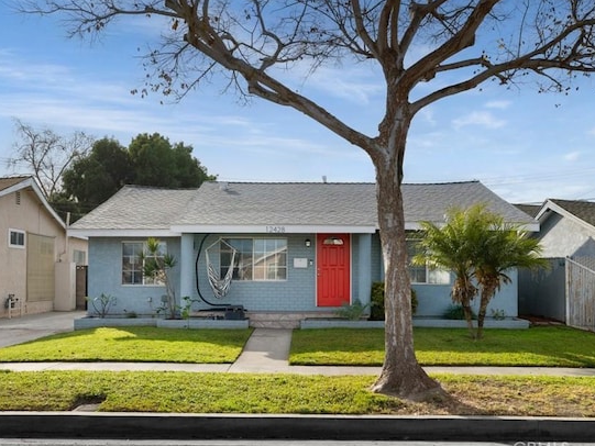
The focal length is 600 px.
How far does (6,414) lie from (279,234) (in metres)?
10.5

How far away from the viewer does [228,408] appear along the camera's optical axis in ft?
22.9

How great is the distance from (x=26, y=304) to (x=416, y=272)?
1321 cm

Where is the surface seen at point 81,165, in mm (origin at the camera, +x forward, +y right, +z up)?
(37649, -13518, 3622)

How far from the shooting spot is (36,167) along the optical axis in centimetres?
4181

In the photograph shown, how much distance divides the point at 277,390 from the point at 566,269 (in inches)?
442

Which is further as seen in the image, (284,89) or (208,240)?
(208,240)

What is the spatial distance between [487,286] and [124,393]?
7.82 metres

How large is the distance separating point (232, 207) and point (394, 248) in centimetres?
965

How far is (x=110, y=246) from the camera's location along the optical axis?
56.1ft

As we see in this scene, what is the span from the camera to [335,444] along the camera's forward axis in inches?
249

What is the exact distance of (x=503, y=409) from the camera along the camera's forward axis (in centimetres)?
703

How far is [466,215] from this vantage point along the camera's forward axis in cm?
1259

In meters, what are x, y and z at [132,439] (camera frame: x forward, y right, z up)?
(6.46, -1.78, -2.35)

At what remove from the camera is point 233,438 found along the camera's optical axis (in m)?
6.51

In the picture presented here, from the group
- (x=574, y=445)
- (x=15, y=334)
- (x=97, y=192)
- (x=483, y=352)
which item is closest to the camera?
(x=574, y=445)

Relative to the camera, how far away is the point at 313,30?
1040cm

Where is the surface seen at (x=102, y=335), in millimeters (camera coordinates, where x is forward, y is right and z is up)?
(13514, -4388, -2543)

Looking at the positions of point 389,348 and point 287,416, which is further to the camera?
point 389,348

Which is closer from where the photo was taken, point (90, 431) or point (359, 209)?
point (90, 431)

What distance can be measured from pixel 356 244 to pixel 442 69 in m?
8.06

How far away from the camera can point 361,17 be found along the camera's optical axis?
8753 millimetres

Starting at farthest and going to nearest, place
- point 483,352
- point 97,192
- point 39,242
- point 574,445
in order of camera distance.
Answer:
point 97,192 > point 39,242 > point 483,352 > point 574,445
